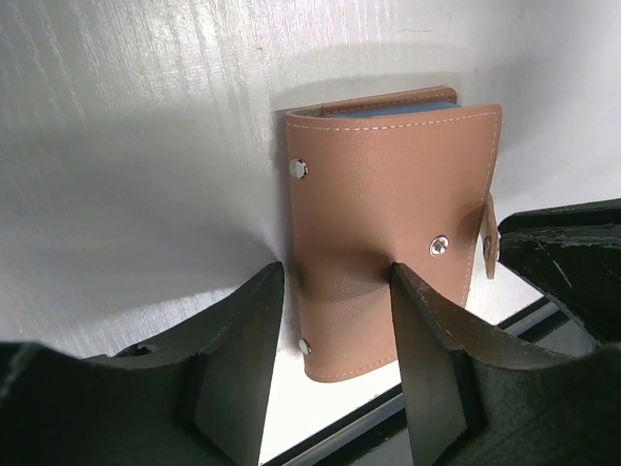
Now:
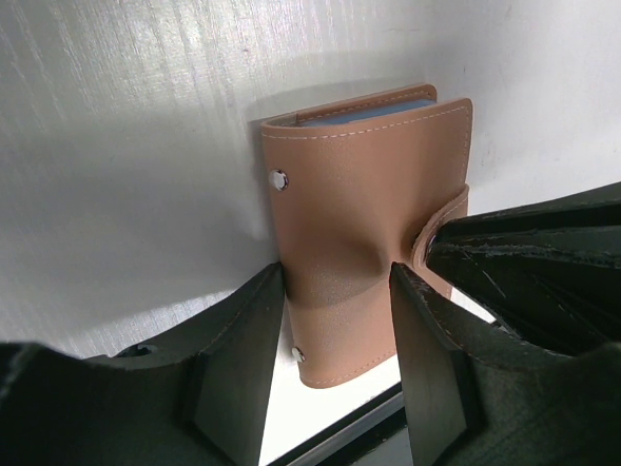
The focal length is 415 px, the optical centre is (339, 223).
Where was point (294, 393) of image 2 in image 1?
[299, 386]
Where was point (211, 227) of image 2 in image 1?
[221, 222]
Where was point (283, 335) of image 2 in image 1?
[289, 330]
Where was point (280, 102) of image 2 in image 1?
[293, 101]
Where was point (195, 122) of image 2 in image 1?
[208, 119]
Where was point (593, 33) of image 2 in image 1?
[606, 36]
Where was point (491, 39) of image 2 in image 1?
[504, 41]
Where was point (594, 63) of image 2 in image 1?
[606, 67]
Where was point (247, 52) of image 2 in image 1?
[261, 50]
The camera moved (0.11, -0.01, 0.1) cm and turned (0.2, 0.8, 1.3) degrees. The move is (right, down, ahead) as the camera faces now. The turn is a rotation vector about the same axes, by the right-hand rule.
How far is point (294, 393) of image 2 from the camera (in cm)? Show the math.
Same point in image 1: (299, 386)
Lens distortion: small
Without the rotation = (299, 386) rotated by (-0.2, -0.8, -1.3) degrees = (297, 389)
Parallax in y = 389 - 393 = -4 px, too small to triangulate
Depth ≈ 18.6 cm
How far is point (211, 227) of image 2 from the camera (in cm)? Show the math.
Same point in image 1: (221, 222)
Lens distortion: small
Without the rotation = (221, 222) rotated by (-0.2, -0.8, -1.3) degrees = (215, 226)
Parallax in x = 215 - 211 = 4 px, too small to triangulate
Depth ≈ 13.2 cm
